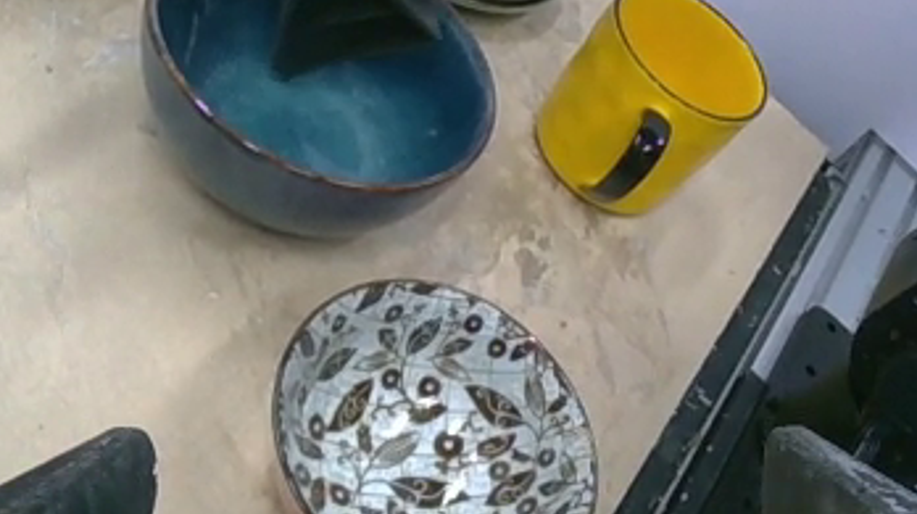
Would you agree or disagree with calling it a mistake to say the handle is left of the gripper from the camera's view?

agree

Suppose a sheet of paper hides the photo's right half. Would most of the handle be hidden?

yes

